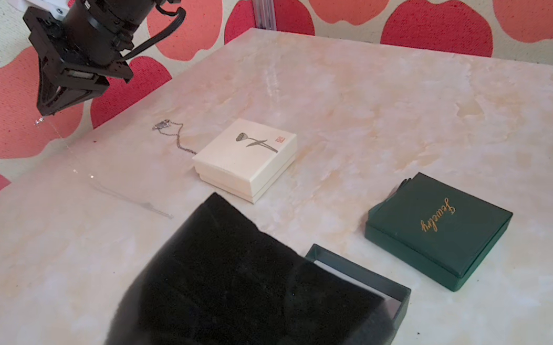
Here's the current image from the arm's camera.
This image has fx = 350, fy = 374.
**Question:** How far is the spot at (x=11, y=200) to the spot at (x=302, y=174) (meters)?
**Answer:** About 0.391 m.

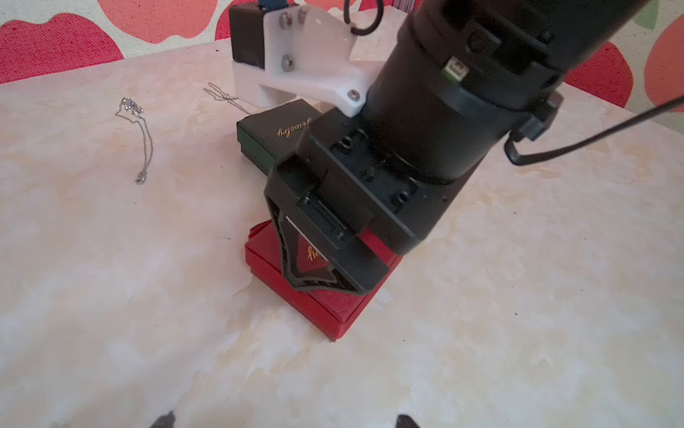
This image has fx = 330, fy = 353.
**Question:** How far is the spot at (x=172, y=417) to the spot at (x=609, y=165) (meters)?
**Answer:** About 0.506 m.

